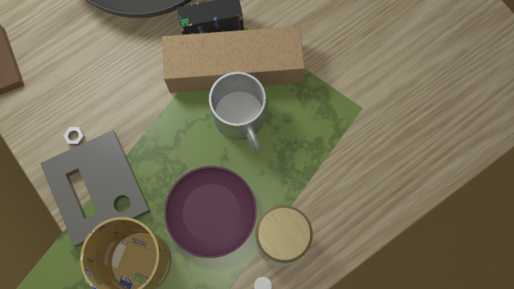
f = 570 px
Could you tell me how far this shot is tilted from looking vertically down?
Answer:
14°
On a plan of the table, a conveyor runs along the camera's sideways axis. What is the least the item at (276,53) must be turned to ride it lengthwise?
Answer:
5°
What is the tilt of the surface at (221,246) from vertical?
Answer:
61°
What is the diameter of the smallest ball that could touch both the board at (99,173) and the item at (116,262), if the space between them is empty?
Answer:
1.6 cm
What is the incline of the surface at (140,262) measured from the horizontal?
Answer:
0°
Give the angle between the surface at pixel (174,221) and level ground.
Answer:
32°
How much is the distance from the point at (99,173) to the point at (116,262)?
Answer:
13.1 cm
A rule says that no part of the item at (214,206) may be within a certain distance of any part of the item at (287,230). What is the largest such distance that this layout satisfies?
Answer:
0.6 cm
